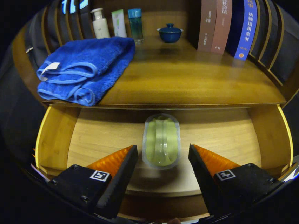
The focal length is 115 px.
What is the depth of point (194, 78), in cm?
17.7
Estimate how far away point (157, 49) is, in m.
0.27
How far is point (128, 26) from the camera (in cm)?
27.5
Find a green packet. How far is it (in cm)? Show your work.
Location: (161, 141)
Edges: (142, 141), (180, 141)
Size in the image = 180 - 142 = 38 px
Real size ≈ 7.6 cm
Depth = focal length * real size / size in the image = 115 * 7.6 / 38 = 23.0 cm
